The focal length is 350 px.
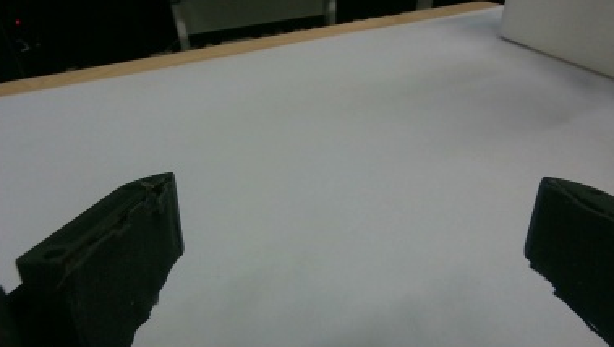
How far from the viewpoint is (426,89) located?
337 millimetres

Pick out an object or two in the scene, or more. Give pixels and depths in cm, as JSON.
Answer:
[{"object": "white box", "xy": [601, 29], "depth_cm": 33.9}]

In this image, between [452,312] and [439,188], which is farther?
[439,188]

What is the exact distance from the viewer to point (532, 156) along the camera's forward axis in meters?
0.252

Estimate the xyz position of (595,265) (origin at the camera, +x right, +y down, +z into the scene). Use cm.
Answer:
(6.0, 1.9, 7.0)

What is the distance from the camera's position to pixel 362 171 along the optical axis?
0.798ft

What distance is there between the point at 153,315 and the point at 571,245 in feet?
0.545

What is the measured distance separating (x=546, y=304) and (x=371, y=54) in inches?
12.68

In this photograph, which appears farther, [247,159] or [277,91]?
[277,91]

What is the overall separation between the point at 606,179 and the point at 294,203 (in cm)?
21.4

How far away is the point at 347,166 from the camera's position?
248 mm

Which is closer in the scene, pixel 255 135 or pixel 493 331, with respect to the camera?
pixel 493 331

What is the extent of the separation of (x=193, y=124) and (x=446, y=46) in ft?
1.048

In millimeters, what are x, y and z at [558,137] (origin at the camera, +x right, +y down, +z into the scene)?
(200, -29, 271)

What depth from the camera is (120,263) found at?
68 mm

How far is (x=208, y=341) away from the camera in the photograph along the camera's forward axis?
15.5 centimetres

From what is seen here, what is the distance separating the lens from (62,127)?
297 millimetres

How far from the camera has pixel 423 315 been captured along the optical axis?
161mm
